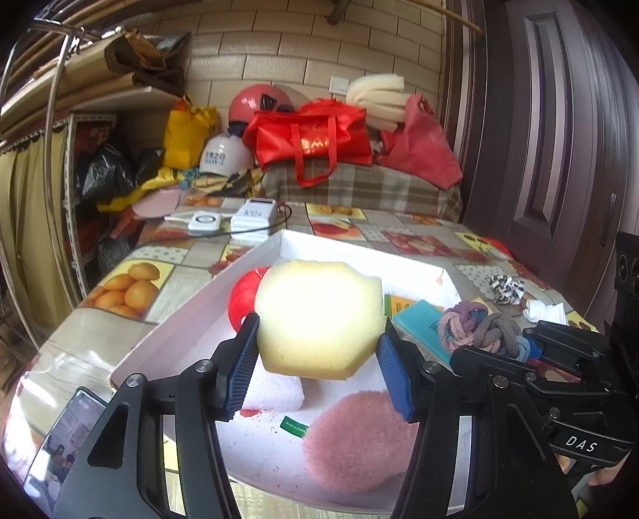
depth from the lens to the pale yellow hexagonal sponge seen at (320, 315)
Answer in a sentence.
The z-distance from the camera to the pale yellow hexagonal sponge seen at (320, 315) is 10.6 centimetres.

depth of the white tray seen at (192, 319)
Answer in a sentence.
The z-distance from the camera to the white tray seen at (192, 319) is 18.8 centimetres.

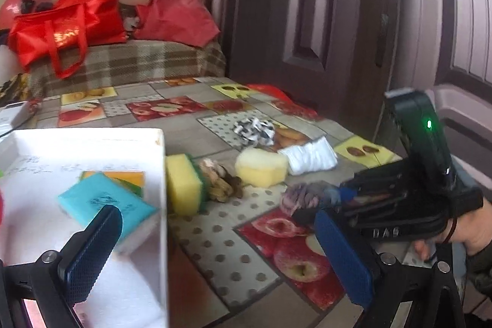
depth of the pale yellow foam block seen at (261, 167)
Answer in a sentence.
The z-distance from the camera to the pale yellow foam block seen at (261, 167) is 28.0 centimetres.

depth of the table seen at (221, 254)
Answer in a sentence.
The z-distance from the camera to the table seen at (221, 254) is 18.8 centimetres.

